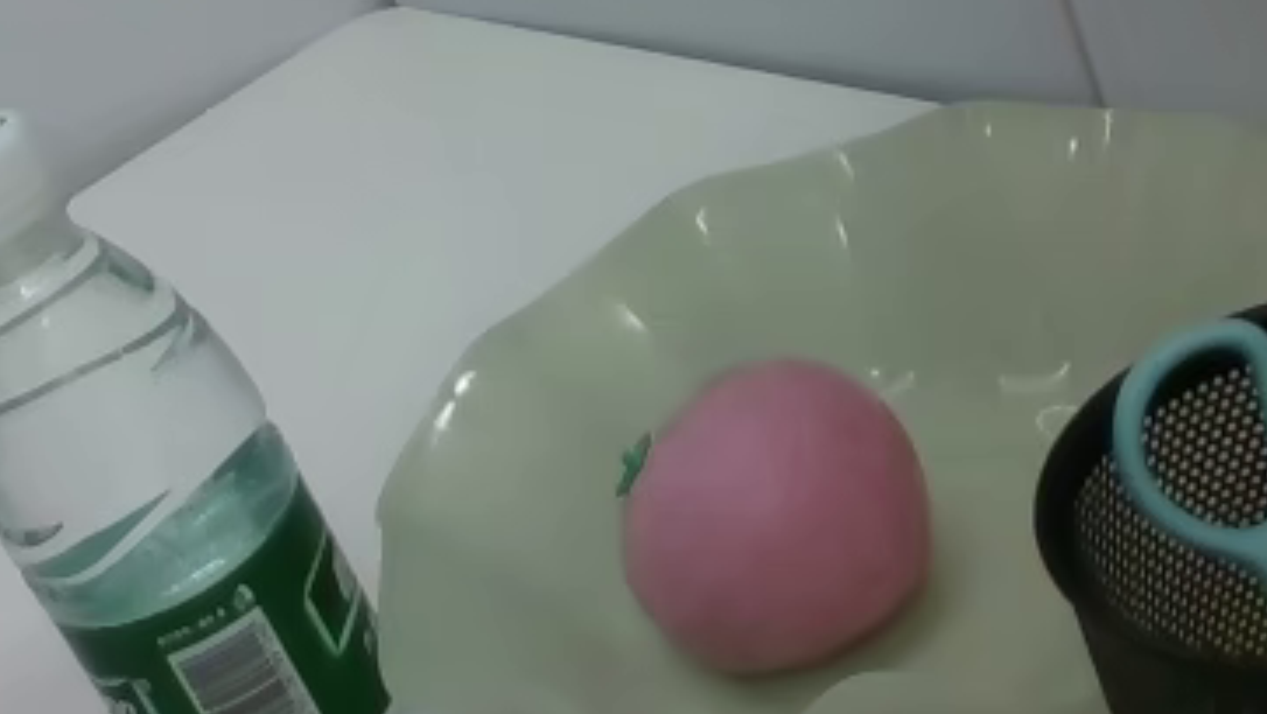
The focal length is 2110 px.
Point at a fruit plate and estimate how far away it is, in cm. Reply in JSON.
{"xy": [498, 428], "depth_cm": 50.3}
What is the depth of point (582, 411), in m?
0.51
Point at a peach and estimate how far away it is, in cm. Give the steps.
Pixel: (775, 512)
Edges: (655, 619), (901, 422)
Span in pixels = sqrt((901 - 655)^2 + (619 - 422)^2) = 315 px
Physical span: about 6.6 cm
Distance = focal length * physical span / span in pixels = 2110 * 6.6 / 315 = 44.2 cm
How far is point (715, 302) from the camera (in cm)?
52.6
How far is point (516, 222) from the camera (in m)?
0.70
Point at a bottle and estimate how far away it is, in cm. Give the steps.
Pixel: (155, 533)
Edges: (18, 571), (278, 434)
Span in pixels = sqrt((278 - 18)^2 + (571 - 434)^2) = 294 px
Physical span: about 5.8 cm
Distance = focal length * physical span / span in pixels = 2110 * 5.8 / 294 = 41.6 cm
